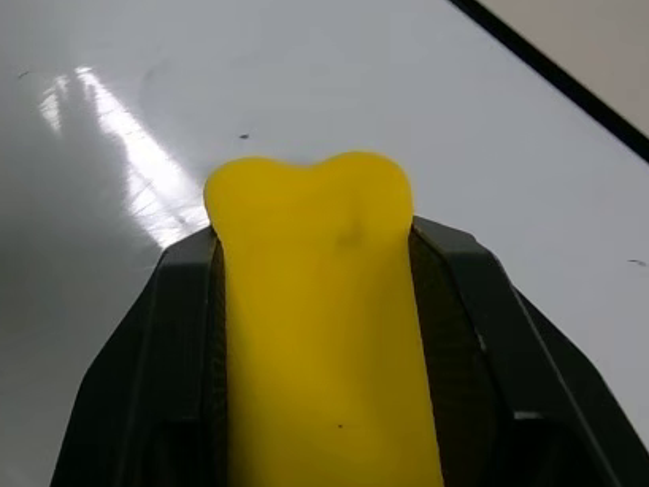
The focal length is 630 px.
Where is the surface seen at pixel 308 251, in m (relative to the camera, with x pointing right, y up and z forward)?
(-0.003, -0.001, 0.095)

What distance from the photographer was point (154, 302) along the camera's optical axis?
0.244ft

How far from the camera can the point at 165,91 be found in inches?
4.65

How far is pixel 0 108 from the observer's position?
0.371 feet

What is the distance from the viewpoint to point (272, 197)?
98 millimetres

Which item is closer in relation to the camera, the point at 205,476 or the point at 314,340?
the point at 205,476

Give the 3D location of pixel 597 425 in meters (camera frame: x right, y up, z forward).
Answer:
(0.027, -0.018, 0.066)

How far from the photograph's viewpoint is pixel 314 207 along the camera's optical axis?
9.8 centimetres

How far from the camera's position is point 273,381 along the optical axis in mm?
87

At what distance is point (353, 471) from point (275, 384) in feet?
0.048

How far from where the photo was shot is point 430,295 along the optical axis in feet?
0.286

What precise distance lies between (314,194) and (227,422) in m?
0.037

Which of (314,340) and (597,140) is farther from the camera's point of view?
(597,140)

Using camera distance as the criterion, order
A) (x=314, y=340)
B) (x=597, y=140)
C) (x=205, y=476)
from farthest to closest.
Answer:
(x=597, y=140) > (x=314, y=340) > (x=205, y=476)

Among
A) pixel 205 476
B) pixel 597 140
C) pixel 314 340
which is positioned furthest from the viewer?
pixel 597 140

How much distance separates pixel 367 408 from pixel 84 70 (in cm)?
8.2

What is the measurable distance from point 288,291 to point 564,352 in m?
0.037

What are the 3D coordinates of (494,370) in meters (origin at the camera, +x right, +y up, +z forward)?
(0.017, -0.013, 0.068)

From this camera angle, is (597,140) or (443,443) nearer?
(443,443)

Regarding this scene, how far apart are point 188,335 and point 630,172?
3.69 inches

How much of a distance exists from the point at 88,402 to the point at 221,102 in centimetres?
7.1

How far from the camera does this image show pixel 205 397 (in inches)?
2.50

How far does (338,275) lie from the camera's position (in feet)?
0.310
